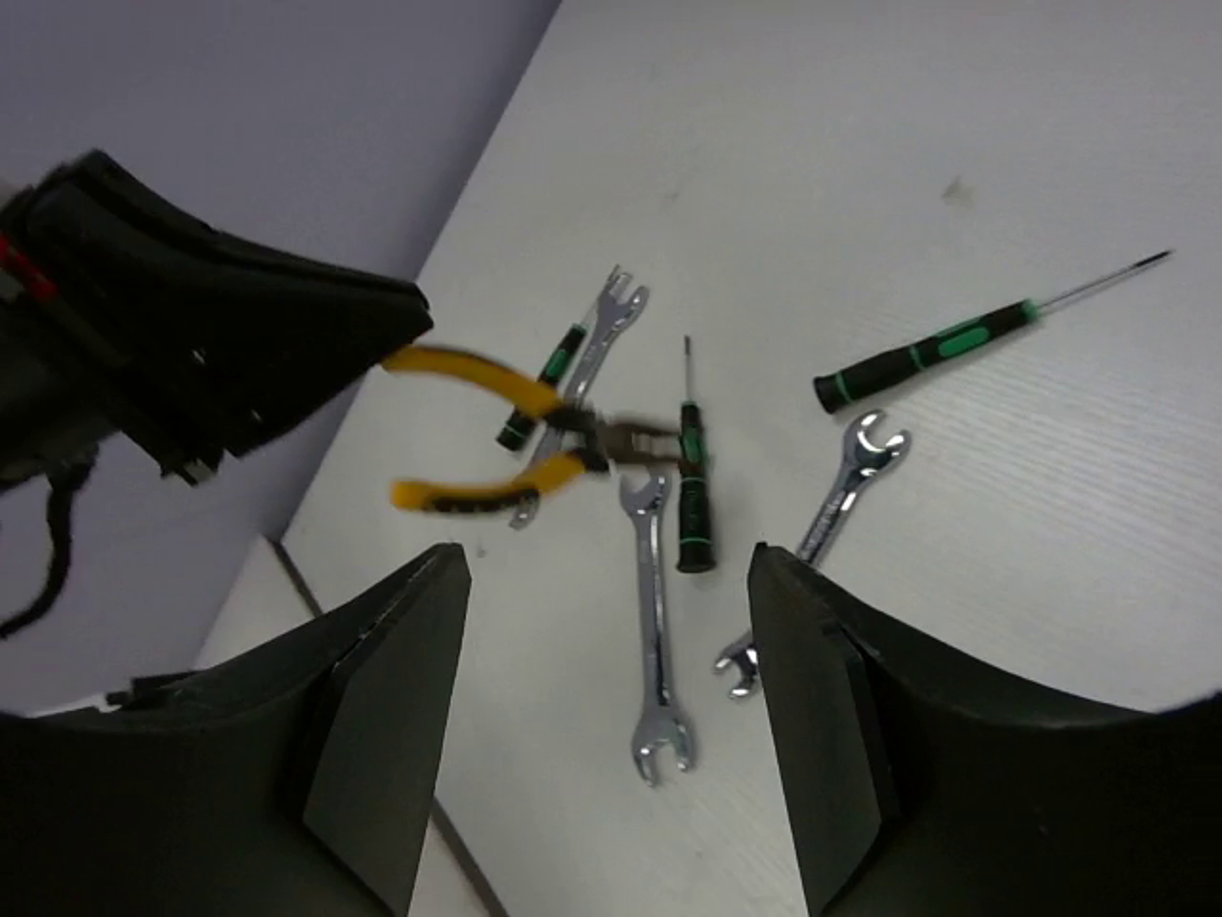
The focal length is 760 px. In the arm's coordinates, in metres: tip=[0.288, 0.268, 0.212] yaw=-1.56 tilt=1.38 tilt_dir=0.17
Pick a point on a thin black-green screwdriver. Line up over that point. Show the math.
Thin black-green screwdriver: pixel (884, 371)
Where the gripper would land: (957, 690)
Error right in the image ≈ 0.001 m
Error up in the image ≈ 0.139 m
Image right, in the arm's axes = (cos(yaw), sin(yaw)) = (cos(-1.56), sin(-1.56)) = (0.011, -1.000)
Image up, in the arm's axes = (-sin(yaw), cos(yaw)) = (1.000, 0.011)
Move = error right × image right + error up × image up = 0.001 × (0.011, -1.000) + 0.139 × (1.000, 0.011) = (0.139, 0.001) m
Goal = tip + move = (0.288, 0.268) + (0.139, 0.001) = (0.427, 0.269) m
Length of the move = √(0.139² + 0.001²) = 0.139 m
Lined up to begin with (within 0.02 m)? 0.139 ≥ 0.02, so no
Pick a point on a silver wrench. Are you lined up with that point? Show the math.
Silver wrench: pixel (659, 726)
Where the gripper would land: (957, 690)
Error right in the image ≈ -0.143 m
Error up in the image ≈ -0.001 m
Image right, in the arm's axes = (cos(yaw), sin(yaw)) = (cos(-1.56), sin(-1.56)) = (0.011, -1.000)
Image up, in the arm's axes = (-sin(yaw), cos(yaw)) = (1.000, 0.011)
Move = error right × image right + error up × image up = -0.143 × (0.011, -1.000) + (-0.001) × (1.000, 0.011) = (-0.003, 0.143) m
Goal = tip + move = (0.288, 0.268) + (-0.003, 0.143) = (0.285, 0.411) m
Length of the move = √((-0.003)² + 0.143²) = 0.143 m
Lined up (within 0.02 m)? 0.143 ≥ 0.02, so no
